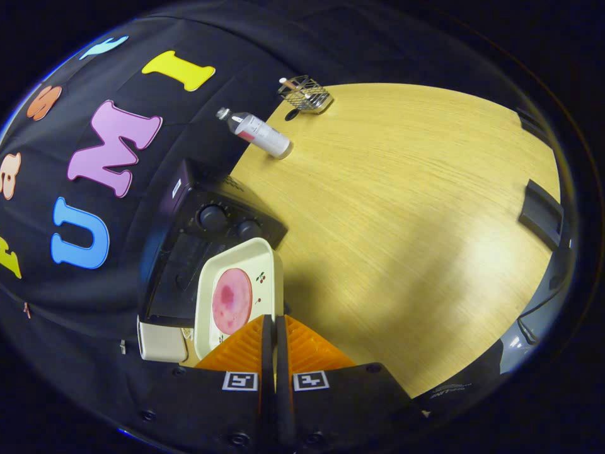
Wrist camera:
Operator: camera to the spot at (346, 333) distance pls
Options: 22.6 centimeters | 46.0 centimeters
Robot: 22.6 centimeters
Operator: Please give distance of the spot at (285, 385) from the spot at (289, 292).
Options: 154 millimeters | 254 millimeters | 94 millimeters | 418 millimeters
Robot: 254 millimeters
